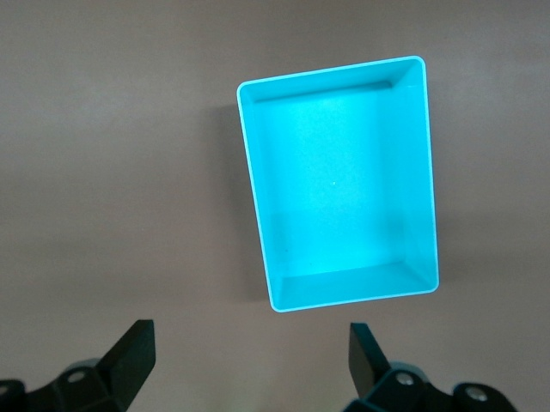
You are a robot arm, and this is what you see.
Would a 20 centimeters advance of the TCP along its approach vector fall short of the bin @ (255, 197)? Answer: yes
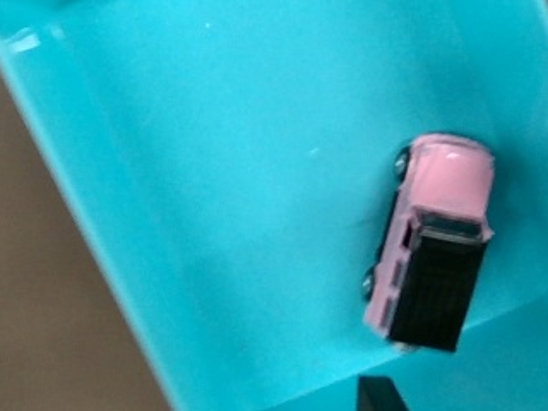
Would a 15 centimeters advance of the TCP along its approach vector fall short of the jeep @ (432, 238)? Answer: yes
